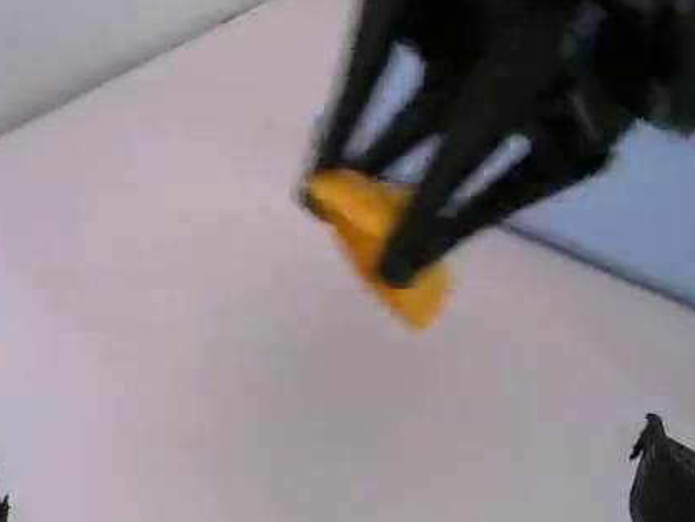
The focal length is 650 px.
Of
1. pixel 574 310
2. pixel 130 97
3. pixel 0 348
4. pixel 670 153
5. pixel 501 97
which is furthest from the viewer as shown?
pixel 670 153

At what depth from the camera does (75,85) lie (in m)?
0.562

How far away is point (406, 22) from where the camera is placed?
0.632ft

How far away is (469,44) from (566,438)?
25.7 centimetres

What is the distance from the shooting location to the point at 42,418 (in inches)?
12.57

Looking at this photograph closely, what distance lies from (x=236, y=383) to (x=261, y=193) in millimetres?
180

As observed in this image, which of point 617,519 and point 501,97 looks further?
point 617,519

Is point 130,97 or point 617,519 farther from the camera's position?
point 130,97

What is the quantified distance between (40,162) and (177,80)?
7.00 inches

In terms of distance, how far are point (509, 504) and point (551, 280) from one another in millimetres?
194

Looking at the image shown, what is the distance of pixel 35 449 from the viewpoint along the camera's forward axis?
0.306 metres

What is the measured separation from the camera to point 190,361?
364 mm

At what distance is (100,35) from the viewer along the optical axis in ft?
1.853

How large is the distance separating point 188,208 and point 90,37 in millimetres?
215

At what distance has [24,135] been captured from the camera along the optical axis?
0.492 meters

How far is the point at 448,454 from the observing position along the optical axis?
1.159 ft

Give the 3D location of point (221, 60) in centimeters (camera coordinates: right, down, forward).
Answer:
(-12.9, -20.5, 65.1)

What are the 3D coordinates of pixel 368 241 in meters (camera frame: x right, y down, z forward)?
(0.006, -0.006, 0.195)

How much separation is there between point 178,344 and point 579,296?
285 millimetres

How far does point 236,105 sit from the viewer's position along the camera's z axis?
0.588m

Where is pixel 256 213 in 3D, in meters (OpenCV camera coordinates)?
(-0.067, -0.035, 0.475)

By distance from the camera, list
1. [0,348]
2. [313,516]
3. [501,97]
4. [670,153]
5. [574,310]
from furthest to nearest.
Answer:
[670,153]
[574,310]
[0,348]
[313,516]
[501,97]

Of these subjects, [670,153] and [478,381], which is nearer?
[478,381]
